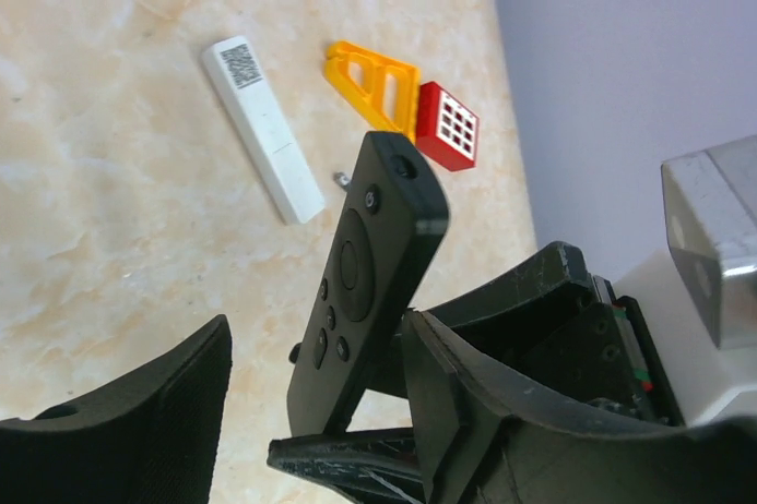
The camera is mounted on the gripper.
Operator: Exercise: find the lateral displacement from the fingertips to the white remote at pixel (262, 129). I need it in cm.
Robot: Just about 4.7 cm to the left.
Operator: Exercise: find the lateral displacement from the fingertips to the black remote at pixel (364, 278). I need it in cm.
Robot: Just about 1.1 cm to the right.
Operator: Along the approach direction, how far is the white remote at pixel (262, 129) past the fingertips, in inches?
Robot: The white remote at pixel (262, 129) is 9.1 in ahead.
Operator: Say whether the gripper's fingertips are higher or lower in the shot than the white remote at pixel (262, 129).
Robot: In the shot, the gripper's fingertips appear lower than the white remote at pixel (262, 129).
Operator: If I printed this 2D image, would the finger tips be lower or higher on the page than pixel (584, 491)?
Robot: The finger tips are higher in the 2D image.
